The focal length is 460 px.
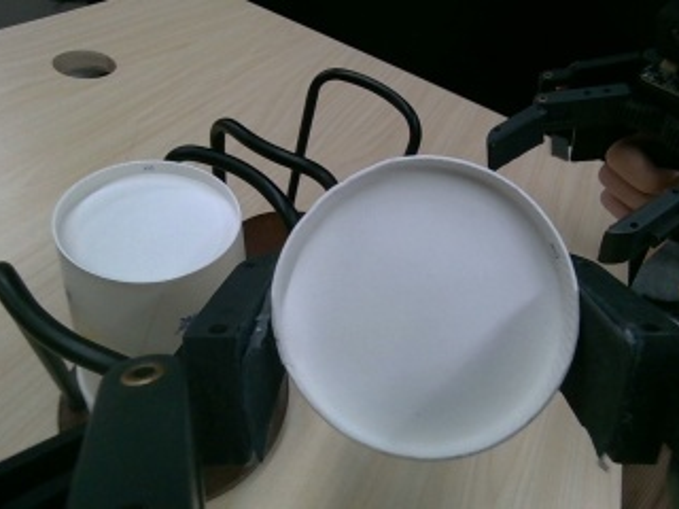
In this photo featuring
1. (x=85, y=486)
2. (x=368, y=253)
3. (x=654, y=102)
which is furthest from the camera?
(x=654, y=102)

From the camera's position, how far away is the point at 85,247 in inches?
5.24

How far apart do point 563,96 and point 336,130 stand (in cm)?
23.1

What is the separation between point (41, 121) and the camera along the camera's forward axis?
1.185ft

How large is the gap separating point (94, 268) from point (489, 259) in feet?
0.342

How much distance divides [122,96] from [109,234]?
0.317 metres

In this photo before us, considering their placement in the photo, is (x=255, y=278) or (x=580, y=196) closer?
(x=255, y=278)

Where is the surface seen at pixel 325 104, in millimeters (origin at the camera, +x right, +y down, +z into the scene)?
(-13, -150, 461)

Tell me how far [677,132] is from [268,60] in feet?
1.311

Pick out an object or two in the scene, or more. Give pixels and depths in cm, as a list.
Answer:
- paper cup (419,304): 8.0 cm

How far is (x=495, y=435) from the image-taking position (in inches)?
2.94

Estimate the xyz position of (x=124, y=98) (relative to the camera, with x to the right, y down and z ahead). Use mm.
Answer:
(-183, -133, 401)

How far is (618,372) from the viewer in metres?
0.069

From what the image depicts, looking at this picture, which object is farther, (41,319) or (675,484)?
(41,319)

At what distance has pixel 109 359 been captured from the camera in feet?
0.384

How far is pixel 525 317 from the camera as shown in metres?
0.078

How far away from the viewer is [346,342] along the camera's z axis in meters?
0.081

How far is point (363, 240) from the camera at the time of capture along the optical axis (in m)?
0.082
